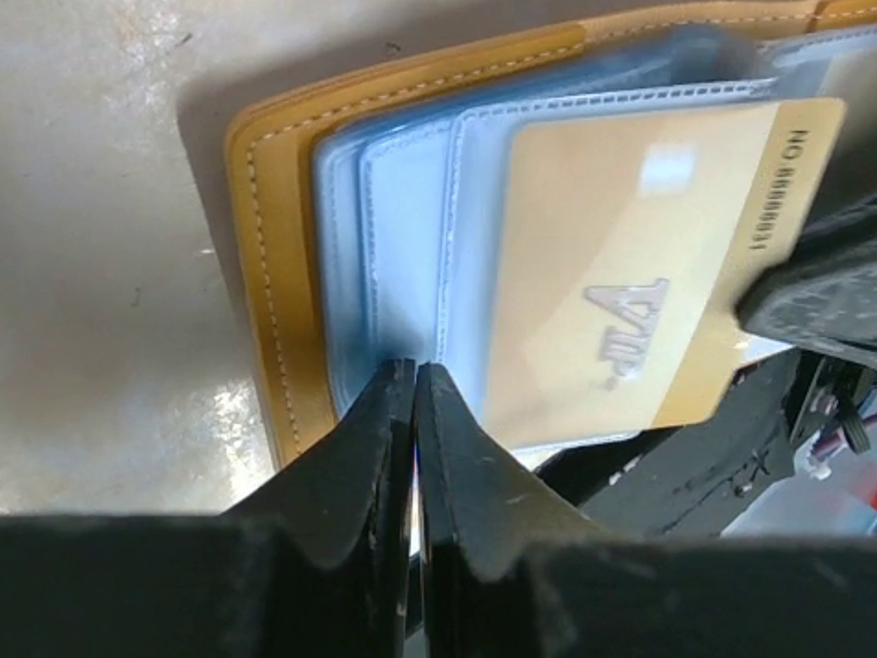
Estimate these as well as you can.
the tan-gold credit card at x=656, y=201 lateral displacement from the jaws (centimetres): right 4.1
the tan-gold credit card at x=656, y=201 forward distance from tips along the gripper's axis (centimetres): 1.3
